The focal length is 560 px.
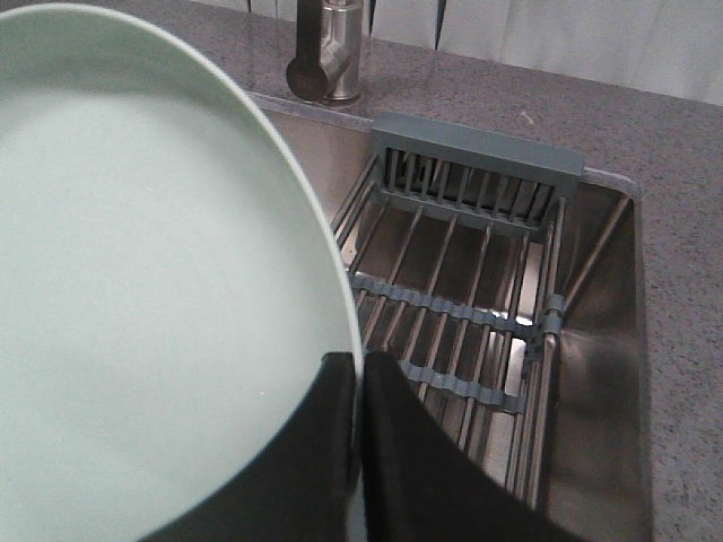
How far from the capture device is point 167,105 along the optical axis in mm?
152

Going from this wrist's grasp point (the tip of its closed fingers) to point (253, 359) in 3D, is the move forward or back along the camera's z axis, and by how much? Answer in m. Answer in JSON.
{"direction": "forward", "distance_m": 0.025}

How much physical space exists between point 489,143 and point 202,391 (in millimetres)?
421

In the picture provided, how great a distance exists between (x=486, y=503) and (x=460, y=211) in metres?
0.495

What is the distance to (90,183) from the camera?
6.33 inches

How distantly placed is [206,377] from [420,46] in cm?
58.2

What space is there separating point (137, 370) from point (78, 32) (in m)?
0.091

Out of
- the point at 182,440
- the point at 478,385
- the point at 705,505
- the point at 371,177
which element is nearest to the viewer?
the point at 182,440

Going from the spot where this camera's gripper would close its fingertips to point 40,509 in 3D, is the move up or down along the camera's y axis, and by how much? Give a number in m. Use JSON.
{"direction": "down", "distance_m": 0.041}

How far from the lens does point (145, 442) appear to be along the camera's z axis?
154 millimetres

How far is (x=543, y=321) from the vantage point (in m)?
0.380

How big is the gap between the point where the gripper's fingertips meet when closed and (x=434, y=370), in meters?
0.308

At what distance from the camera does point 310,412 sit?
0.089 meters

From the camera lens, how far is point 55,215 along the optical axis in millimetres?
163

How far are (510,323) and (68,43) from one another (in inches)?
14.95

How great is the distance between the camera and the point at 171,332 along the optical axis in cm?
15.3

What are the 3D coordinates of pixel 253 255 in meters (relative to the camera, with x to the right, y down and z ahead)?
(-0.028, 0.001, 0.146)

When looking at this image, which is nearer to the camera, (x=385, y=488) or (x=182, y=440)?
(x=385, y=488)

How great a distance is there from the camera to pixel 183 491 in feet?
0.491

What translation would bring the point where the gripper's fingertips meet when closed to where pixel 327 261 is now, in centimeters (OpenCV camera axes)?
(-0.8, -2.8, 1.0)

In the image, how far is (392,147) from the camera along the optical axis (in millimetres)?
529

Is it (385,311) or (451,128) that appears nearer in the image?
(385,311)

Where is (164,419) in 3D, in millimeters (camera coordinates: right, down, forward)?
(-53, 46, 153)

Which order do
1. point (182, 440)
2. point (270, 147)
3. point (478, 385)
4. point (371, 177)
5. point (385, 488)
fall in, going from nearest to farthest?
1. point (385, 488)
2. point (270, 147)
3. point (182, 440)
4. point (478, 385)
5. point (371, 177)

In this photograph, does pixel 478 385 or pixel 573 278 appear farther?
pixel 573 278

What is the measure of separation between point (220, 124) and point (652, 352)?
320mm

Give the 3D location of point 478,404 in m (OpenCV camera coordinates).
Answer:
(0.082, 0.106, 0.387)
